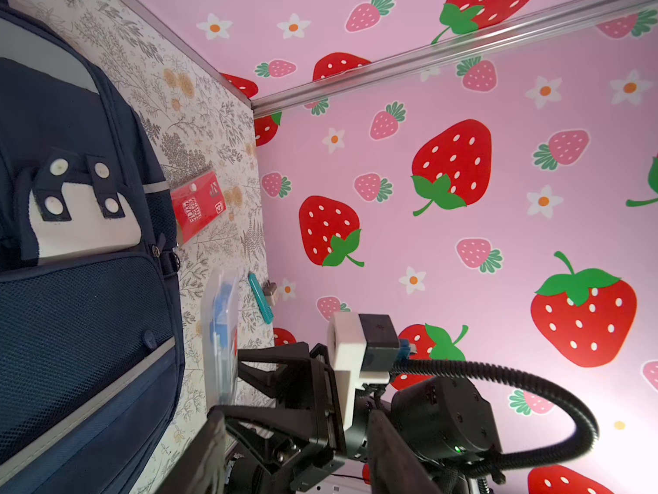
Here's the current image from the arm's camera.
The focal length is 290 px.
Along the camera's viewing axis, the flat red packet at (198, 205) is 20 inches out.
By my estimate, the slim teal strip at (259, 299) is 27 inches from the camera.
Depth-wise, of point (398, 85) and point (191, 364), the nearer is point (191, 364).
Comparing point (284, 331) and point (479, 31), the more distant object is point (284, 331).
Point (274, 63) appears at a camera distance of 26 inches.
The range from the camera to point (480, 331) is 28 inches.
The distance between the lens and point (576, 304) is 26 inches.
The distance from the flat red packet at (198, 205) to point (191, 364) is 10 inches.
